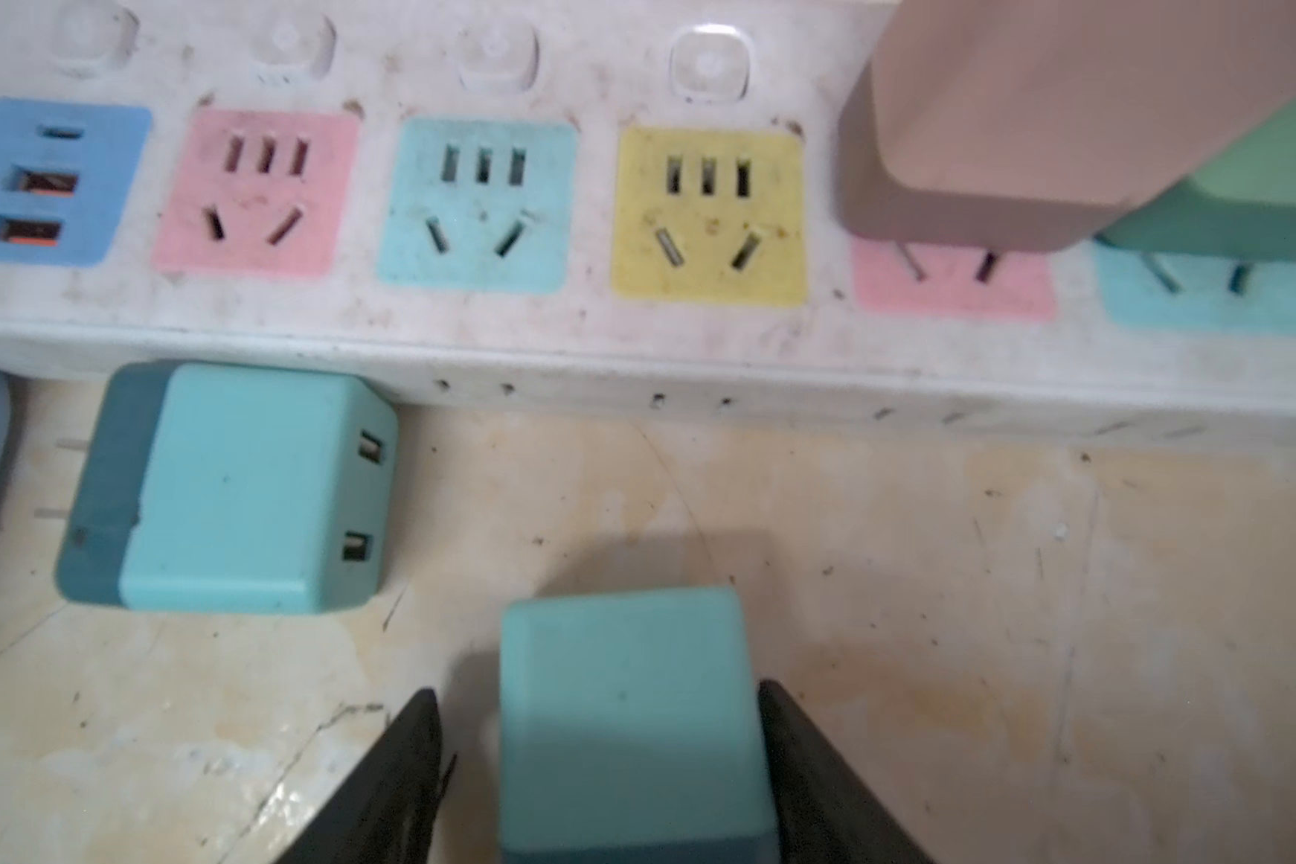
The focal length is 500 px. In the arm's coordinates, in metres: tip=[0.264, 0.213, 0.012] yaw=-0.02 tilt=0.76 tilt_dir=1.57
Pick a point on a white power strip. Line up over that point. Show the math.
White power strip: pixel (579, 348)
Where the gripper would land: (585, 720)
Error right in the image ~ 0.000 m
Error up in the image ~ 0.059 m
Image right, in the arm's axes = (cos(yaw), sin(yaw)) = (cos(-0.02), sin(-0.02)) = (1.000, -0.020)
Image up, in the arm's axes = (-sin(yaw), cos(yaw)) = (0.020, 1.000)
Move = error right * image right + error up * image up = 0.000 * (1.000, -0.020) + 0.059 * (0.020, 1.000) = (0.001, 0.059) m
Target = tip + move = (0.264, 0.213) + (0.001, 0.059) = (0.265, 0.272) m
Length of the move = sqrt(0.001**2 + 0.059**2) = 0.059 m
Lined up before the move (within 0.02 m)? 0.059 >= 0.02, so no
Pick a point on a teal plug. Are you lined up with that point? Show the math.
Teal plug: pixel (231, 497)
Where the gripper would land: (585, 720)
Error right in the image ~ -0.059 m
Error up in the image ~ 0.037 m
Image right, in the arm's axes = (cos(yaw), sin(yaw)) = (cos(-0.02), sin(-0.02)) = (1.000, -0.020)
Image up, in the arm's axes = (-sin(yaw), cos(yaw)) = (0.020, 1.000)
Move = error right * image right + error up * image up = -0.059 * (1.000, -0.020) + 0.037 * (0.020, 1.000) = (-0.058, 0.038) m
Target = tip + move = (0.264, 0.213) + (-0.058, 0.038) = (0.206, 0.251) m
Length of the move = sqrt((-0.058)**2 + 0.038**2) = 0.069 m
Lined up (within 0.02 m)? 0.069 >= 0.02, so no
